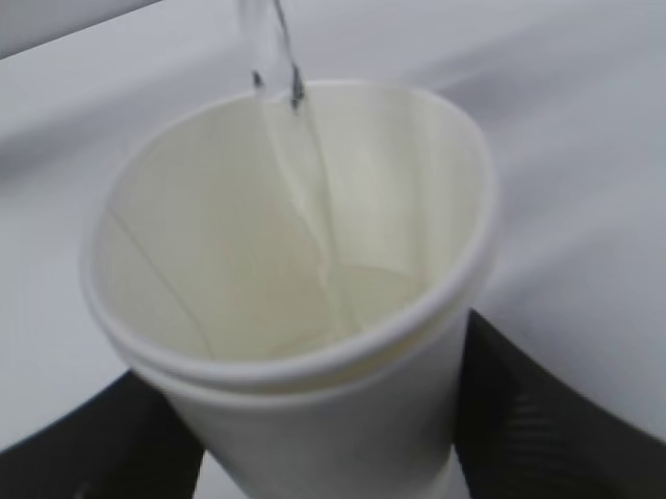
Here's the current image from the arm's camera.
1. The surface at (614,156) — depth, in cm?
24 centimetres.
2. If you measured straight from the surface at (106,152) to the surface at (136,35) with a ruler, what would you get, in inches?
7 inches.
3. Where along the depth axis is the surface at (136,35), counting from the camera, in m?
0.46 metres.
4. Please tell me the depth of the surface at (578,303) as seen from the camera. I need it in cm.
19 centimetres.
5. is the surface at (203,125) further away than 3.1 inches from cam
Yes.
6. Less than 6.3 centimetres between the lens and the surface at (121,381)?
No.
